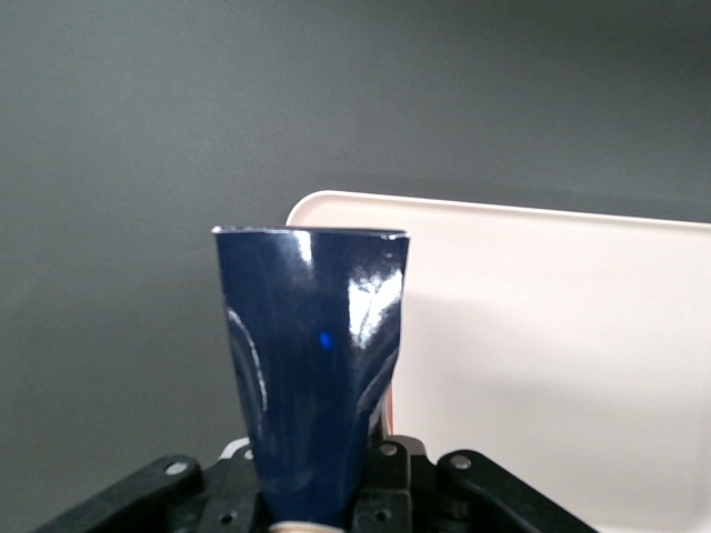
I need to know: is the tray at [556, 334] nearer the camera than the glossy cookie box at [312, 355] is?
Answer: No.
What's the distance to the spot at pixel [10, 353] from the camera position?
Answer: 34 centimetres.
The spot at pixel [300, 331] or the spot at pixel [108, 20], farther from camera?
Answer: The spot at pixel [108, 20].
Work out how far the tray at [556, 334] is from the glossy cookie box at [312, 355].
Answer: 28 centimetres.
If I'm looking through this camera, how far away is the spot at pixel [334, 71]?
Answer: 32 centimetres.
